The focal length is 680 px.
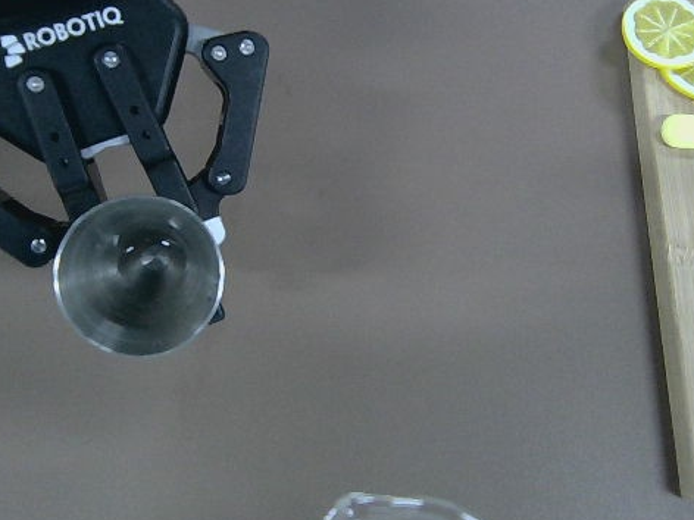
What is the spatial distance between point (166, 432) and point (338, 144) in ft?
0.667

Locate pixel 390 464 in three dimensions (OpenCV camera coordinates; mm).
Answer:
(25, 118, 395)

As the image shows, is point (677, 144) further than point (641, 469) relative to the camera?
Yes

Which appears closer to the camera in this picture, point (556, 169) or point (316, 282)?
point (316, 282)

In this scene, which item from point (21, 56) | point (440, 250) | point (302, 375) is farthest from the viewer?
point (440, 250)

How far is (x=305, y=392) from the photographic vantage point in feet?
1.310

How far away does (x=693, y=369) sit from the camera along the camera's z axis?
0.410 metres

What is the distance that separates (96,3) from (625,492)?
380 millimetres

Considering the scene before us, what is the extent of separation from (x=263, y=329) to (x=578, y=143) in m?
0.243

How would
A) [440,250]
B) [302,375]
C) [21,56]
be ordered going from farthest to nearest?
[440,250] > [302,375] > [21,56]

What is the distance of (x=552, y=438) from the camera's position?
40.9 centimetres

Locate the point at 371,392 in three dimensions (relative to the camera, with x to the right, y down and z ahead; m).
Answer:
(0.014, 0.078, 0.403)

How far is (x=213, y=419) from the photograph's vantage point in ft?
1.281

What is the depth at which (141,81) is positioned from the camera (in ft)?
0.740

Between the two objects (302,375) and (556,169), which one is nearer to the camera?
(302,375)

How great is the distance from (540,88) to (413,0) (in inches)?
4.20

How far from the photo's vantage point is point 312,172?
1.411 ft

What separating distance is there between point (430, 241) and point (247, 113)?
0.713 ft

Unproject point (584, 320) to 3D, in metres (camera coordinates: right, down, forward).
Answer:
(0.148, 0.038, 0.427)

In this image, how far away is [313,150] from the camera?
434mm

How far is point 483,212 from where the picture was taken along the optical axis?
1.432 ft

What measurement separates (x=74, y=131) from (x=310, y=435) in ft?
0.767

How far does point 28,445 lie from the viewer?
1.235ft
